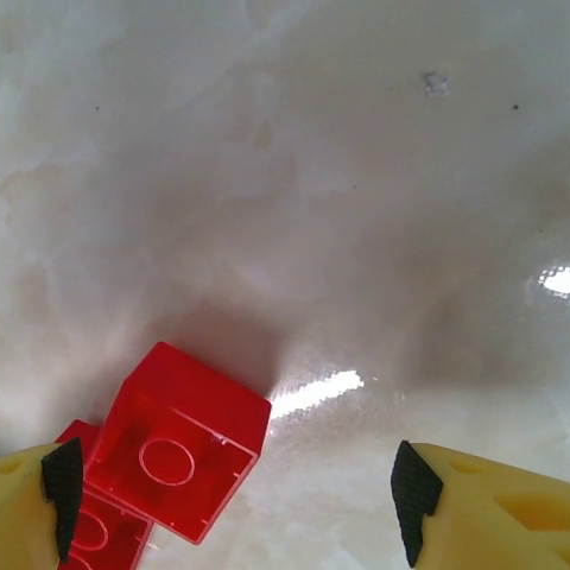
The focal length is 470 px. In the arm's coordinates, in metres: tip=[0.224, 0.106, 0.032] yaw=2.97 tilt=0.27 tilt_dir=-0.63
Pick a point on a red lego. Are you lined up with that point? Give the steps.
Red lego: pixel (181, 436)
Where the gripper would land: (240, 453)
Offset right in the image ≈ -0.012 m
Offset up in the image ≈ 0.001 m
Image right, in the arm's axes = (cos(yaw), sin(yaw)) = (cos(2.97), sin(2.97)) = (-0.985, 0.171)
Image up, in the arm's axes = (-sin(yaw), cos(yaw)) = (-0.171, -0.985)
Move = offset right * image right + offset up * image up = -0.012 * (-0.985, 0.171) + 0.001 * (-0.171, -0.985) = (0.012, -0.003) m
Goal = tip + move = (0.224, 0.106) + (0.012, -0.003) = (0.236, 0.103) m
Length of the move = sqrt(0.012^2 + (-0.003)^2) = 0.012 m
Lined up (within 0.02 m)? 0.012 < 0.02, so yes
